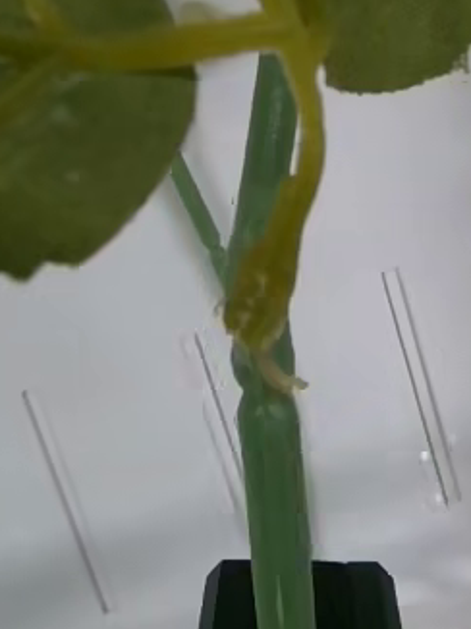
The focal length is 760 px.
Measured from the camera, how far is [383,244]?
20.8cm

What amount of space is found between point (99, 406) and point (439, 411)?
9.6cm

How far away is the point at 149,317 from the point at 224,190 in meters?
0.041

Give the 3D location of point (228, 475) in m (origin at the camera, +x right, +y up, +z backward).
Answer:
(-0.002, -0.045, -0.225)

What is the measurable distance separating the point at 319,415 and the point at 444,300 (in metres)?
0.048

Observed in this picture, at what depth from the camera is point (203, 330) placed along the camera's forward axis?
214mm

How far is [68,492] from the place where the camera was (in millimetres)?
226

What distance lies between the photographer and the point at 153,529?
23.0cm

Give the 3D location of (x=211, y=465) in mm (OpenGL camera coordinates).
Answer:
(-6, -42, -224)

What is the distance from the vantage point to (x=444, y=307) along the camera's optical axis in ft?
0.700

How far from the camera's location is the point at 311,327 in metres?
0.214

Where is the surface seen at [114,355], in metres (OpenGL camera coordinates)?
(-0.033, -0.011, -0.215)

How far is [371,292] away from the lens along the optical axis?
8.33 inches

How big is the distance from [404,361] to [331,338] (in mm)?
22

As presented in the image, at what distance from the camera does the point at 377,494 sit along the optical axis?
0.748 feet

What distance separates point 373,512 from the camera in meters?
0.229
